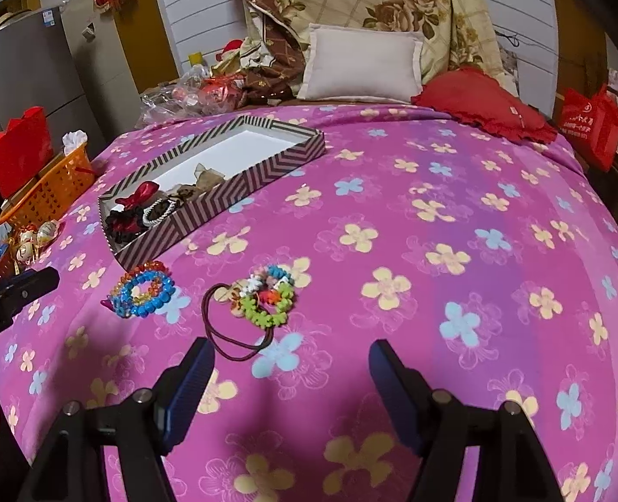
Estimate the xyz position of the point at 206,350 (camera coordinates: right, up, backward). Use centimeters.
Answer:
(-4.2, -4.1, -9.9)

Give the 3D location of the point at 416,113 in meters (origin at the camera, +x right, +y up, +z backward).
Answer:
(0.237, 0.302, -0.488)

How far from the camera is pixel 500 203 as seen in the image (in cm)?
28.0

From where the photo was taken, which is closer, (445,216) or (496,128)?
(445,216)

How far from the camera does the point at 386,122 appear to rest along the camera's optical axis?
486 millimetres

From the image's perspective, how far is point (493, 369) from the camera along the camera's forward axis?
0.147 meters

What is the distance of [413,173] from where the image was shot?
33.5 cm

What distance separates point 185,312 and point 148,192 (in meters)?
0.235

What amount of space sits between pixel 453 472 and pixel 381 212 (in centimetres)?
26.3

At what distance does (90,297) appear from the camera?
0.239 meters

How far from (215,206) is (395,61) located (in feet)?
2.625

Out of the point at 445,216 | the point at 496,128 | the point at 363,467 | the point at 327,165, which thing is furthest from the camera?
the point at 496,128

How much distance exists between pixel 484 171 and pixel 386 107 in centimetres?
27.3

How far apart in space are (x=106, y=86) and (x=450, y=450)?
2043 mm

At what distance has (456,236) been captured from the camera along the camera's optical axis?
0.244 m

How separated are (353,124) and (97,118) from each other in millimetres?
1850

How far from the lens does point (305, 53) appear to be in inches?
31.29

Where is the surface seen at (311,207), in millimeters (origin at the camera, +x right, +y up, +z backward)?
(3, 49, -298)

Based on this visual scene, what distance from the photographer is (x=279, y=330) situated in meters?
0.194

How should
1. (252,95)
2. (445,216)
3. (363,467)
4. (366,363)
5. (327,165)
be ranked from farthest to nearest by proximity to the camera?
(252,95), (327,165), (445,216), (366,363), (363,467)

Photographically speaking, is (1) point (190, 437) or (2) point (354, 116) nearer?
(1) point (190, 437)

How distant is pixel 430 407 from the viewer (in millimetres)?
67

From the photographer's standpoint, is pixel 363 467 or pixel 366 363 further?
pixel 366 363
